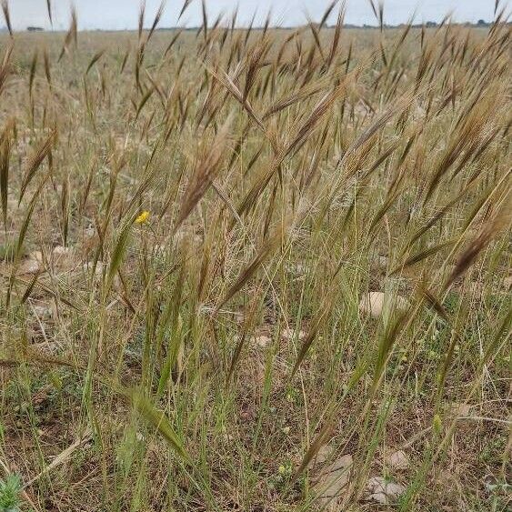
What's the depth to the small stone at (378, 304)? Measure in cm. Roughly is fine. The small stone at (378, 304) sits about 176 cm away.
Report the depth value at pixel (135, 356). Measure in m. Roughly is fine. Pixel (135, 356) sits about 1.67 m away.
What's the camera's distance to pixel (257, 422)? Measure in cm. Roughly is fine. Approximately 151 cm.
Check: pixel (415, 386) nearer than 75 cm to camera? no
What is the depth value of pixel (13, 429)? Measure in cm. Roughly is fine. 153 cm or so.
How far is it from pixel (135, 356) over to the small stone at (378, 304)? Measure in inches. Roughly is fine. I'd say 20 in.
